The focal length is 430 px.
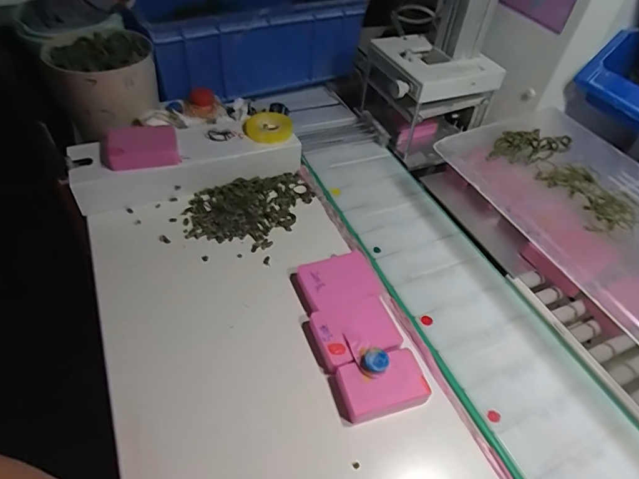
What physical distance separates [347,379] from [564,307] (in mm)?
245

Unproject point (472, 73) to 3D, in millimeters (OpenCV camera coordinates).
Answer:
(189, -205, 534)

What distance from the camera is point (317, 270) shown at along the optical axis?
0.425 metres

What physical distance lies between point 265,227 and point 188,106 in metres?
0.216

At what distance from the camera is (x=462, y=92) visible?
1.782ft

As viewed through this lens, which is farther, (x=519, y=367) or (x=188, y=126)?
(x=188, y=126)

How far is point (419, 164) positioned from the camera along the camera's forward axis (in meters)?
0.583

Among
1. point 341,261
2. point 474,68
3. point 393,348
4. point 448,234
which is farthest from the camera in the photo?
point 474,68

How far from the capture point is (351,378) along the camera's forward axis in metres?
0.348

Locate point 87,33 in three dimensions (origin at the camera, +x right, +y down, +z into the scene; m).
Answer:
(-0.285, -0.253, 0.529)

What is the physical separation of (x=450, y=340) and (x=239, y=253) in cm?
22.4

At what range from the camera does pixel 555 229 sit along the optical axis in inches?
14.67

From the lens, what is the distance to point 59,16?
0.541 meters

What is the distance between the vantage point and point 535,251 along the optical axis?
0.462 meters

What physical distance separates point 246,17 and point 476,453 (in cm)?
66.1

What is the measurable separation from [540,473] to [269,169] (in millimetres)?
400

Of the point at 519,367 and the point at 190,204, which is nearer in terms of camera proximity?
the point at 519,367

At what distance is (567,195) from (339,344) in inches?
9.80

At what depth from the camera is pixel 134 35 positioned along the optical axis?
1.704 ft

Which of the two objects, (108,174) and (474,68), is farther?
(474,68)

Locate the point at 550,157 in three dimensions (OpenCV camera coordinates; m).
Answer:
(0.232, -0.082, 0.433)

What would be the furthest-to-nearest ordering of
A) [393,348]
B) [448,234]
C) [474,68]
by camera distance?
[474,68], [448,234], [393,348]

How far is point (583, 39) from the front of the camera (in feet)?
1.597
